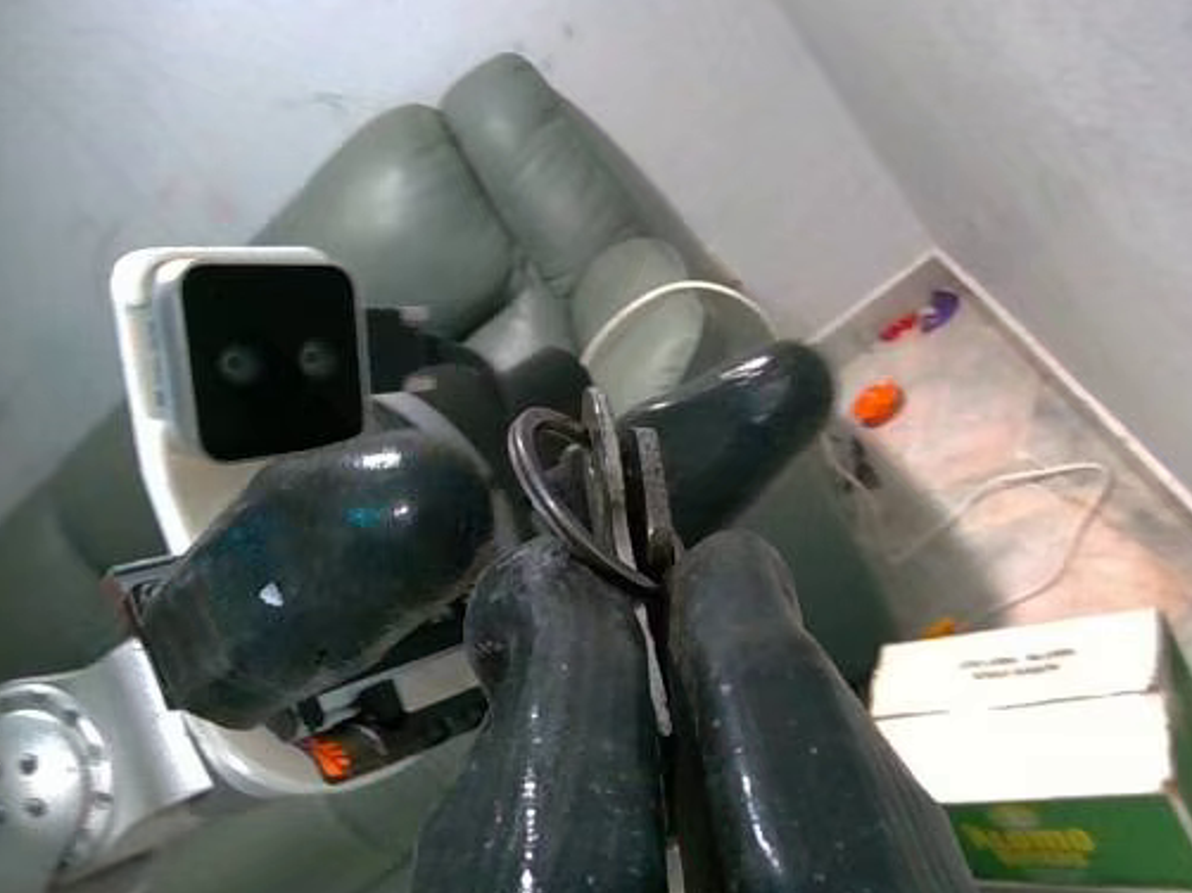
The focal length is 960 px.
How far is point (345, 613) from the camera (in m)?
0.12
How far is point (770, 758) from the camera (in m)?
0.06
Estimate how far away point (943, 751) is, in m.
0.86
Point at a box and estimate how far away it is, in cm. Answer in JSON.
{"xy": [1060, 737], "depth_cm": 80.6}
